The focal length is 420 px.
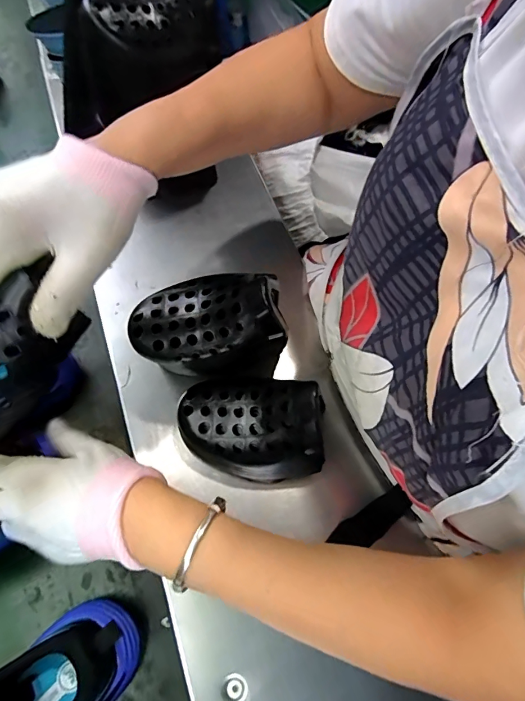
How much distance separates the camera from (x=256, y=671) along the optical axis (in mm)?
324

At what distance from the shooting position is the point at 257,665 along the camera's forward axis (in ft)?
1.068

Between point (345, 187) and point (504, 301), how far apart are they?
23.08 inches

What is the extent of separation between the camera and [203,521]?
0.856 ft

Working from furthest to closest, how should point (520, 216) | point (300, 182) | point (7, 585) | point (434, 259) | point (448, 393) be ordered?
point (300, 182), point (7, 585), point (434, 259), point (448, 393), point (520, 216)

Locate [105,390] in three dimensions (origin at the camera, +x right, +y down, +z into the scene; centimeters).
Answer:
(-16.0, 4.1, 42.5)

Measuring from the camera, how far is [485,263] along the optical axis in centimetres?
19.8

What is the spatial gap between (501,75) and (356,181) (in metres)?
0.560

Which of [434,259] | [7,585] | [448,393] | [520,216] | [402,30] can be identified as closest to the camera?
[520,216]

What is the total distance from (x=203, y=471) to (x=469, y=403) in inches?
10.36

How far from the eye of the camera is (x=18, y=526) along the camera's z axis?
275mm

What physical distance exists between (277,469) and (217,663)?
153mm

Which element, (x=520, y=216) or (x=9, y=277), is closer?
(x=520, y=216)

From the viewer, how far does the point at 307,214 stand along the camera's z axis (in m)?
0.710

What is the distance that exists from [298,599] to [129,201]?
252 millimetres

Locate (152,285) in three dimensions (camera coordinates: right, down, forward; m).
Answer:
(-0.122, -0.072, 0.460)

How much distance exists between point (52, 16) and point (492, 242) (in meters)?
0.654

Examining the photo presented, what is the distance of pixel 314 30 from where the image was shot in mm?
324

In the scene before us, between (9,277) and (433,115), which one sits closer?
(433,115)

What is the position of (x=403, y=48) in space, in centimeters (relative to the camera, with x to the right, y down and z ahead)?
(8.8, -18.8, 26.0)

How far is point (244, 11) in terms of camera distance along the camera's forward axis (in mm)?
1443

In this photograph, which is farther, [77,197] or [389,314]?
[389,314]

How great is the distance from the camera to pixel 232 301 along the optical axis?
316 millimetres
